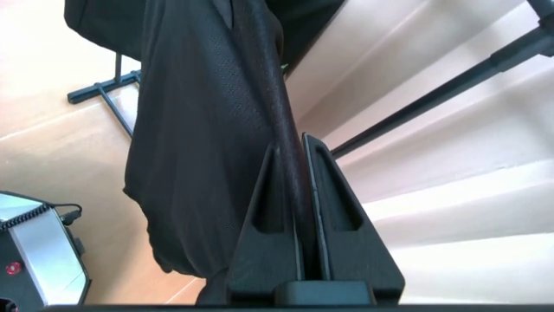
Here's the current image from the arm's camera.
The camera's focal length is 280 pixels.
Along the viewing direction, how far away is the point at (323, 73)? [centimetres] That's 71.0 centimetres.
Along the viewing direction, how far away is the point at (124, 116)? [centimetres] That's 109.8 centimetres.
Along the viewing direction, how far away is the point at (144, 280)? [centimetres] That's 94.0 centimetres.
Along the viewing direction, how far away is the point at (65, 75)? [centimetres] That's 102.5 centimetres.
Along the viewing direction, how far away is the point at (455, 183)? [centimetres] That's 58.2 centimetres.
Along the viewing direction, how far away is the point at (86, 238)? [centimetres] That's 89.4 centimetres.
